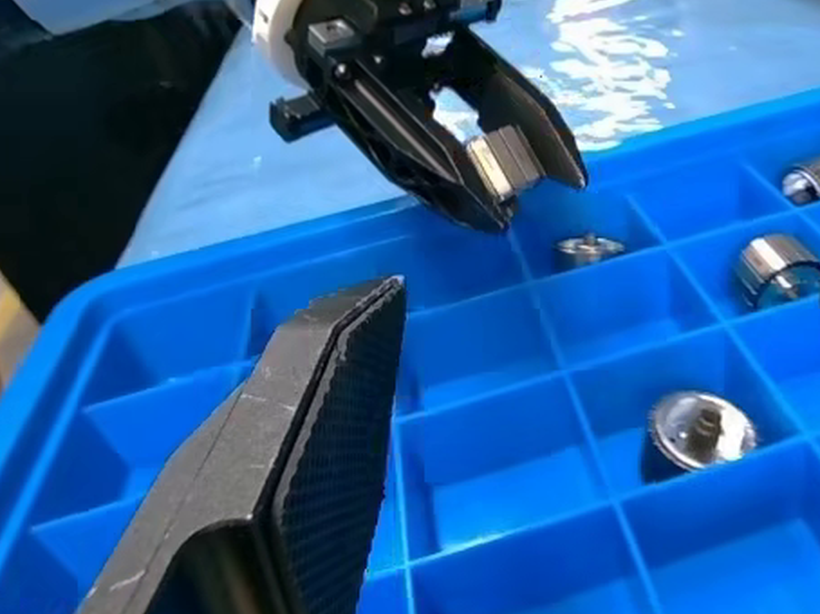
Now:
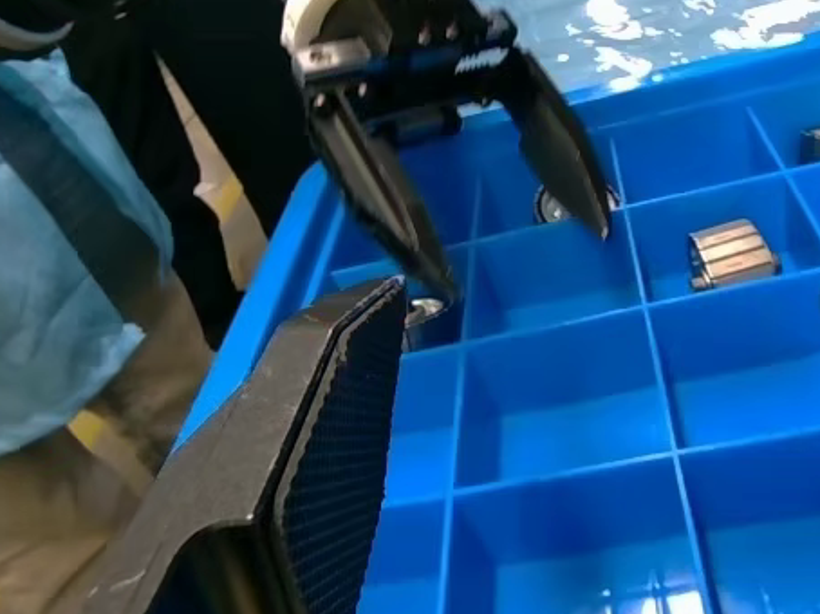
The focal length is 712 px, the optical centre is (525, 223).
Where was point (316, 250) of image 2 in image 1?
[71, 381]
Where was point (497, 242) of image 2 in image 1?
hidden
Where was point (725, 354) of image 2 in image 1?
[475, 458]
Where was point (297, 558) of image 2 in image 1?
on the gripper
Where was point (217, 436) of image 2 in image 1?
on the gripper
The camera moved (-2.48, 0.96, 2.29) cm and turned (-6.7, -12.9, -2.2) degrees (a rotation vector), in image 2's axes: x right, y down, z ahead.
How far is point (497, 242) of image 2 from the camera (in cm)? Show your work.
Match in image 1: hidden, so can't triangulate
Depth ≈ 24.3 cm
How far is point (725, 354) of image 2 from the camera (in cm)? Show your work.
Match in image 1: (475, 458)
Lens distortion: small
Without the rotation = (475, 458) rotated by (6.7, 12.9, 2.2) degrees = (628, 371)
Parallax in x = 628 - 725 = -97 px
Pixels from centre = 628 - 525 = 103 px
Depth = (focal length · move right - pixels from centre · move ahead) / parallax = (712 · (-2.48) - 103 · 2.29) / (-97) = (-1765.76 - 235.87) / (-97) = -2001.63 / (-97) = 20.6 cm
